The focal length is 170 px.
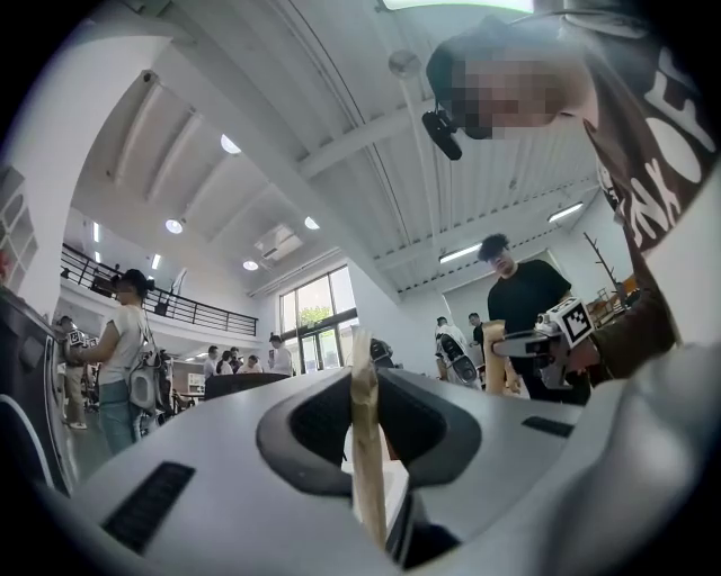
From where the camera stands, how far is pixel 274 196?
4291mm

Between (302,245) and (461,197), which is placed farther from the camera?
(302,245)

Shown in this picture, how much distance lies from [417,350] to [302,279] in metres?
4.640

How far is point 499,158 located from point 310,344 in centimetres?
633.6

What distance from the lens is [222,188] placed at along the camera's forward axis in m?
3.673

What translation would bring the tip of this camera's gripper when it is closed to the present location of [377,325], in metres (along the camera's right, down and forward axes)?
(0.396, 1.005, 4.406)

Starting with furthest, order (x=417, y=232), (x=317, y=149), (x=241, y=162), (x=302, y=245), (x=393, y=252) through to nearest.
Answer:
(x=302, y=245) > (x=241, y=162) > (x=393, y=252) > (x=417, y=232) > (x=317, y=149)

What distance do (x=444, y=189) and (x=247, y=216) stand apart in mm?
5553

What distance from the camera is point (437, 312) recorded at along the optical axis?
4.077 meters

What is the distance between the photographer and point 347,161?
1362 millimetres

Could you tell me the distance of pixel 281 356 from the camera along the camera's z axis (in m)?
2.864

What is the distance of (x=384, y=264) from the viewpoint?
9.353 feet

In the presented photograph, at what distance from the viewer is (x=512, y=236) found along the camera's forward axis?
3.129 metres

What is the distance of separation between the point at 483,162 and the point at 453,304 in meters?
3.339

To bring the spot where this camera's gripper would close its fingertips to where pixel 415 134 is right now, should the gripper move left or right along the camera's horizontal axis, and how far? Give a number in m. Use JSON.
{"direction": "right", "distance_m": 0.402}

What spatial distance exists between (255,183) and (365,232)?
4106 millimetres

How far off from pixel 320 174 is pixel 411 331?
3.870 m

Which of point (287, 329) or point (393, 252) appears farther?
point (287, 329)

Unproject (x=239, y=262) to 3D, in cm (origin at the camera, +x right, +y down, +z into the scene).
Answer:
(-495.5, -96.5, 593.1)

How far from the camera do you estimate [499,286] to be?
3.465ft

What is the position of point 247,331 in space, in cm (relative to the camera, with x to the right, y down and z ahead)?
(-449.2, 174.2, 576.9)

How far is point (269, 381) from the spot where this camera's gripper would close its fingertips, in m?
0.843

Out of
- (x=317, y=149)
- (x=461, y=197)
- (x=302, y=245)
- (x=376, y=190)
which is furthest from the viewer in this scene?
(x=302, y=245)

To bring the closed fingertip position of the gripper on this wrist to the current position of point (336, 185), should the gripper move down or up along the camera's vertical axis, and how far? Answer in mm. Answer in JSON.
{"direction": "up", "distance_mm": 1080}

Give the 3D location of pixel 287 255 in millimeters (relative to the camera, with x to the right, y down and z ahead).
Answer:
(-2793, -1147, 5979)

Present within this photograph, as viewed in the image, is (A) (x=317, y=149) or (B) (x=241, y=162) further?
(B) (x=241, y=162)

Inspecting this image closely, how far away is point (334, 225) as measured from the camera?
173.8 centimetres
